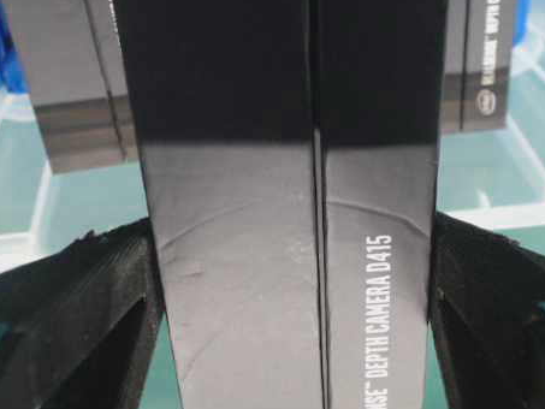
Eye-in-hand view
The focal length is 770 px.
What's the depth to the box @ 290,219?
14.0 cm.
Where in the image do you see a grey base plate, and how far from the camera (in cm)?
I don't see any grey base plate in this image.
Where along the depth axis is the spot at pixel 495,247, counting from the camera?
Its depth is about 13.1 cm.
